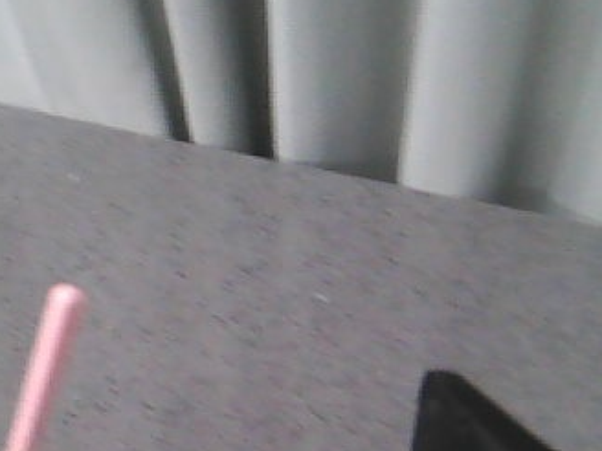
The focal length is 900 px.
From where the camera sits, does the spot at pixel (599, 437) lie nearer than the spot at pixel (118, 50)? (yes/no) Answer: yes
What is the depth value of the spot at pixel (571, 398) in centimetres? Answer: 45.1 cm
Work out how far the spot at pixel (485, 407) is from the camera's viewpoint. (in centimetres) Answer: 10.5 cm
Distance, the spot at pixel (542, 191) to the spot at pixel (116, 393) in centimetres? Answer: 28.9 cm
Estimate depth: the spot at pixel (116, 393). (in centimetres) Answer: 46.1 cm
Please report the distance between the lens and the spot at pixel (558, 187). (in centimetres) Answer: 56.9 cm
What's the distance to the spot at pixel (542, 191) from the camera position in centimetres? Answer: 57.9 cm
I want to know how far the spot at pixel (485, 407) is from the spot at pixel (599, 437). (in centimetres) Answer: 35.8 cm
